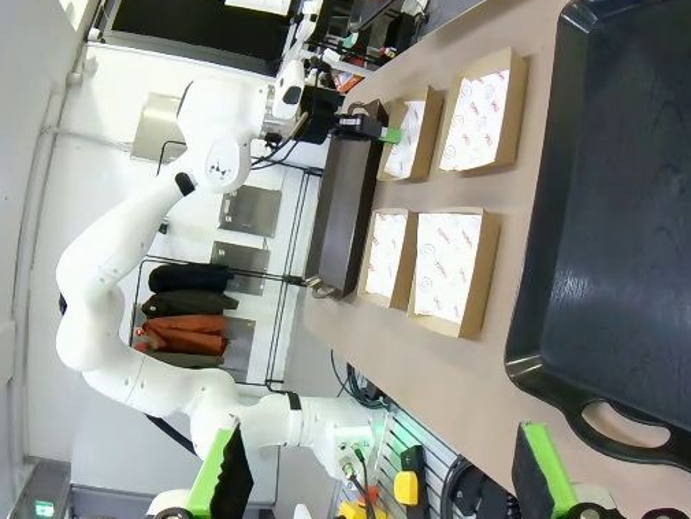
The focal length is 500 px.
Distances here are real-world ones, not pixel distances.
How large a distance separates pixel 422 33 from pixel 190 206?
226.4 cm

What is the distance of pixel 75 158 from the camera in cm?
357.6

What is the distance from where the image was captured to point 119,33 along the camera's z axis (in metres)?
3.692

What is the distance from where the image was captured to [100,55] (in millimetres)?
3585

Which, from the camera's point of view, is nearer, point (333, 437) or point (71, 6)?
point (333, 437)

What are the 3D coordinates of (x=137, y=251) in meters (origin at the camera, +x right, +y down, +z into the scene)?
(-0.331, -0.017, 0.746)

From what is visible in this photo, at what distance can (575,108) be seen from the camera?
430mm

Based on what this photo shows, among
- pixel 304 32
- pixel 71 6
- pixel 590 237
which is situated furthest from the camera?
pixel 71 6

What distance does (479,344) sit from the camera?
52.7cm

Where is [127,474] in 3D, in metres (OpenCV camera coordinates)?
(-1.930, 1.835, 3.780)

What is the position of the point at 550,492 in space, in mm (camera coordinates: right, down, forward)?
(43, 48, 90)

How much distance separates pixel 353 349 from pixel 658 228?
0.613 meters

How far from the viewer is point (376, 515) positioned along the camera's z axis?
3.014 ft

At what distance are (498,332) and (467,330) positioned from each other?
40 millimetres

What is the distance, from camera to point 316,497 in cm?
315.6

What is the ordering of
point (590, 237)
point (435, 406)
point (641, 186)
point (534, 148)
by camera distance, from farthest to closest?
1. point (435, 406)
2. point (534, 148)
3. point (590, 237)
4. point (641, 186)

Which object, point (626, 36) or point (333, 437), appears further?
point (333, 437)

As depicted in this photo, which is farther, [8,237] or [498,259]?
[8,237]

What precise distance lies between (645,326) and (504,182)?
25.7 centimetres

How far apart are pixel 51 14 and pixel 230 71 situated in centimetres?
166.4

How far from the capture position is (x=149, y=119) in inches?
148.38

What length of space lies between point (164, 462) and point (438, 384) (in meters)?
4.034

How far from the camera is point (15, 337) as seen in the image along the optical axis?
10.422 feet
